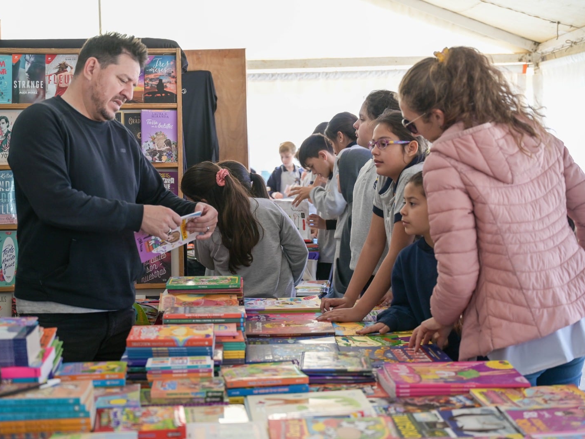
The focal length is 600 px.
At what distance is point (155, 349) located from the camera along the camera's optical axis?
57.1 inches

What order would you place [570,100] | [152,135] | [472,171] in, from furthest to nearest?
[570,100]
[152,135]
[472,171]

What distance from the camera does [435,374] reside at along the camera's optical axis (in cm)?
145

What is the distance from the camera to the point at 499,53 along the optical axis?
7.72m

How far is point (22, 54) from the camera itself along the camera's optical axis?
357 cm

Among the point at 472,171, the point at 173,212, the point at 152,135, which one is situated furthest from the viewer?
the point at 152,135

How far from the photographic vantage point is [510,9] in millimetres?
6715

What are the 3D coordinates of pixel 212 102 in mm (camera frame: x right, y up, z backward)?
(-690, 1011, -5135)

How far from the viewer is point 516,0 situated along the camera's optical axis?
6.38 m

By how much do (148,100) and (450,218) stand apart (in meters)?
2.68

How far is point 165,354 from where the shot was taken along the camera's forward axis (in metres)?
1.45

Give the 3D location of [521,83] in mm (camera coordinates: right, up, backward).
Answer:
(2934, 1738, -7726)

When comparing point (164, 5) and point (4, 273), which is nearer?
point (4, 273)

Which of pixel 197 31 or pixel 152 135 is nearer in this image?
pixel 152 135

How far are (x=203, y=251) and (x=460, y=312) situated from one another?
4.39 ft

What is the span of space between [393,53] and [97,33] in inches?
147

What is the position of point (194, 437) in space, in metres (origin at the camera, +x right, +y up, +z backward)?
(-0.19, -0.43, -1.17)

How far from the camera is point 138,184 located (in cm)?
208

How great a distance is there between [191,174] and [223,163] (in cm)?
38

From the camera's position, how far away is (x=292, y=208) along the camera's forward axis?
4114 millimetres

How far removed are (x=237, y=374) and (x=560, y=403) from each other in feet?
2.40

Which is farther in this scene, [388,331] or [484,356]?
[388,331]

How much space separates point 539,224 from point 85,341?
1.33 metres
